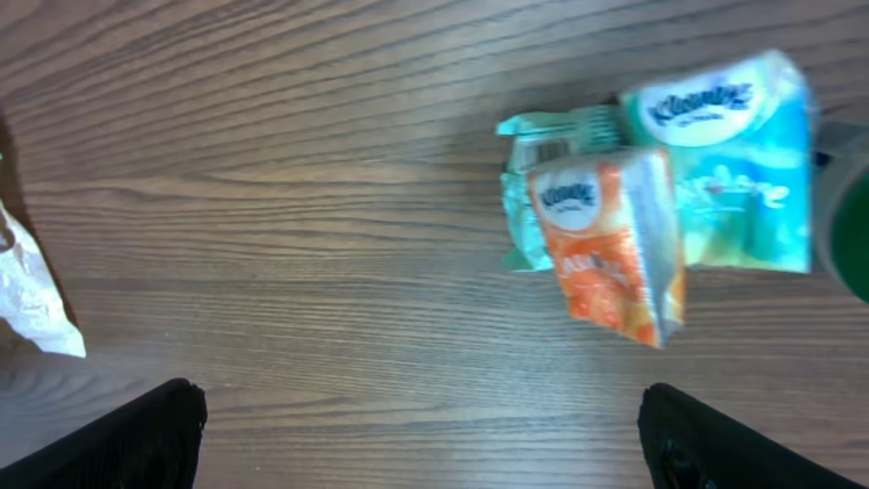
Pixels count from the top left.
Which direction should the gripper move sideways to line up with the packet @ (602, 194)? Right.
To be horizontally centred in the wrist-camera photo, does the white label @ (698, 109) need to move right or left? Left.
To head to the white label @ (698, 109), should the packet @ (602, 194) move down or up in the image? Up.
